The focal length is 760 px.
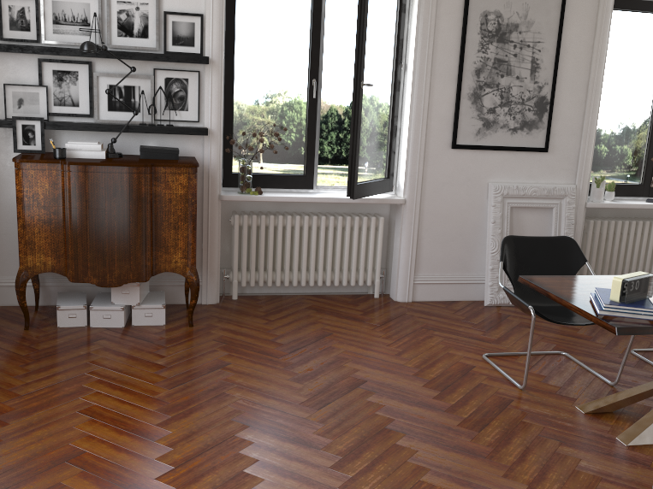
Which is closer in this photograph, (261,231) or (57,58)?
(57,58)

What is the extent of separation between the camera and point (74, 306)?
5.45 meters

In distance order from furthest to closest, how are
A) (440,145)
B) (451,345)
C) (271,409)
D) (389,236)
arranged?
(389,236) → (440,145) → (451,345) → (271,409)

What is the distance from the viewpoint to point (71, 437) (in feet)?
12.4

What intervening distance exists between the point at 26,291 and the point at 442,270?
3.43 meters

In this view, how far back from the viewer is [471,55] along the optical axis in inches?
247

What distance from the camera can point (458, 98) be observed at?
632cm

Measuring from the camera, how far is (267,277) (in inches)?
254

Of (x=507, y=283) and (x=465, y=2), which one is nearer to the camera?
(x=465, y=2)

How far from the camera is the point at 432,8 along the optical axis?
6.12 meters

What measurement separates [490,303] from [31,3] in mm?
4310

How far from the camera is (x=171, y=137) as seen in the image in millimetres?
5906

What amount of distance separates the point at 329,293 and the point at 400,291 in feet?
2.18

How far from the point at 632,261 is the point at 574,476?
4062mm

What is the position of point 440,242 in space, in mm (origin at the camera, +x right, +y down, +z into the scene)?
(987, -17, 6578)

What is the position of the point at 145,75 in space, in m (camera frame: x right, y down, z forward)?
(-1.36, -1.26, 5.74)

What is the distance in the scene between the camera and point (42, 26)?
18.1 ft

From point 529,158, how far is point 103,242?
3.64 m

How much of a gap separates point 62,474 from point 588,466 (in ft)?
8.32

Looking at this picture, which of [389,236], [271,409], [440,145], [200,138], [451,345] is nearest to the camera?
[271,409]

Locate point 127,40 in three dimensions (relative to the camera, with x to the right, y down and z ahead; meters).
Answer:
(-1.47, -1.50, 5.67)

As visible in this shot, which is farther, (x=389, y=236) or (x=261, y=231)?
(x=389, y=236)

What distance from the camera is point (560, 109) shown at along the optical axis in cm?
657
